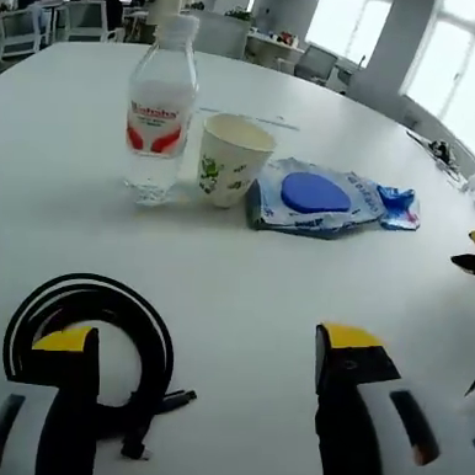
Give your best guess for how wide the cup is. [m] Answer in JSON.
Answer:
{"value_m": 0.061}
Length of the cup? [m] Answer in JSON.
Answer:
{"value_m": 0.088}
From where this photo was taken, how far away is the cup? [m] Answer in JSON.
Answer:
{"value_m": 0.225}
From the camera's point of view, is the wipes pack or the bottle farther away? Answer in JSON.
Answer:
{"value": "wipes pack"}
